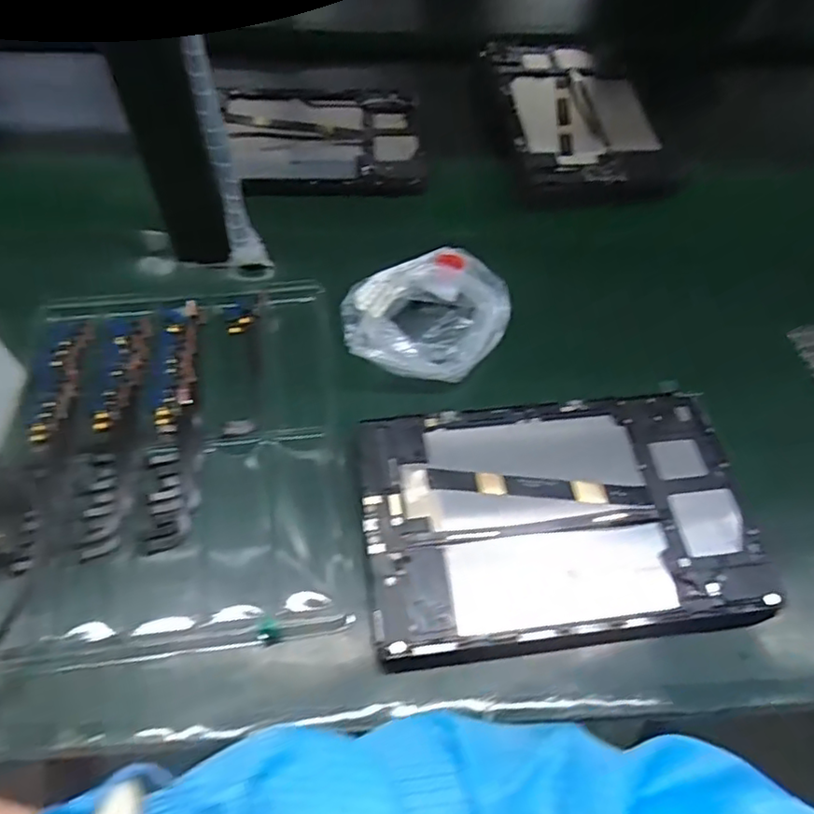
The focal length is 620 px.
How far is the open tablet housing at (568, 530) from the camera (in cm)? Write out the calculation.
Edges: (369, 586), (759, 535)
Physical size ≈ 25.1 cm
Size in pixels = √((759 - 369)² + (586 - 535)²) = 393 px
Depth = focal length · physical size / size in pixels = 620 · 25.1 / 393 = 39.6 cm
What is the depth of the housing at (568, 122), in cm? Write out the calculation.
Edges: (480, 53), (676, 187)
Physical size ≈ 24.4 cm
Size in pixels = √((676 - 480)² + (187 - 53)²) = 237 px
Depth = focal length · physical size / size in pixels = 620 · 24.4 / 237 = 63.8 cm
